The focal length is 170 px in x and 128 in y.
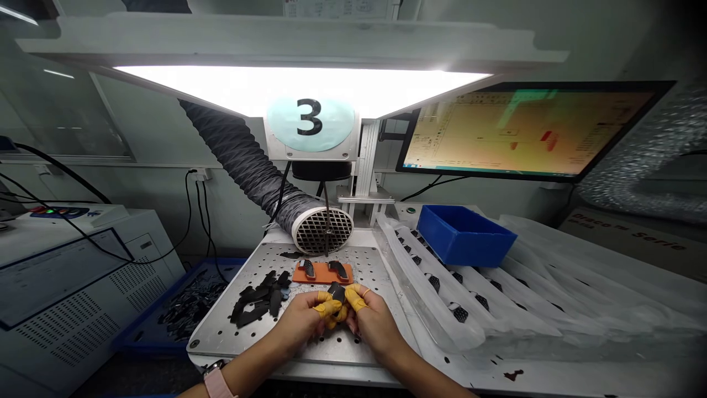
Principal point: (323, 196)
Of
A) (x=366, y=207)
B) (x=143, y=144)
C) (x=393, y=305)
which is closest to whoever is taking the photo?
(x=393, y=305)

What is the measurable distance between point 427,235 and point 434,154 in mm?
278

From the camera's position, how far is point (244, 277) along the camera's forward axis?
0.365 m

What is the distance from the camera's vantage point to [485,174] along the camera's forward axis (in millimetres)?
473

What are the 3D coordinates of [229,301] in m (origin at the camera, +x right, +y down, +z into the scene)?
(-0.167, 0.248, 0.307)

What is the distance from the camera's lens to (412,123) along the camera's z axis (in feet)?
1.394

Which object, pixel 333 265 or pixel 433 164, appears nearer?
pixel 333 265

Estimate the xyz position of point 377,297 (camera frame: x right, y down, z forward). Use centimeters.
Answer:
(7.9, 19.8, 25.7)

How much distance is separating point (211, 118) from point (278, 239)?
50.5cm

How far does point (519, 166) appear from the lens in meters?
0.440

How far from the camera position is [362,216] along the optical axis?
689 mm

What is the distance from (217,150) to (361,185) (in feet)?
1.534

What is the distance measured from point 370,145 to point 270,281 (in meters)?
0.494

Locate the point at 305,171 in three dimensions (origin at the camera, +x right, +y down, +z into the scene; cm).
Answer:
(-2.5, -4.5, 23.5)

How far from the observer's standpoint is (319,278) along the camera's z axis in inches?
13.92

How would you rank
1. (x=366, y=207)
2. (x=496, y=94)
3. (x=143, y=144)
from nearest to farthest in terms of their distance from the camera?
(x=496, y=94), (x=366, y=207), (x=143, y=144)

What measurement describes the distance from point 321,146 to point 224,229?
1.342 metres

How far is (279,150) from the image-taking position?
0.608 ft

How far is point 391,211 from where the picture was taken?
72.6 cm

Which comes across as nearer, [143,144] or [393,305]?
[393,305]

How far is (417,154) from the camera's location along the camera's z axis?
460 mm

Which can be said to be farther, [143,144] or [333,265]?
[143,144]

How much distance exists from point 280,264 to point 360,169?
395 mm
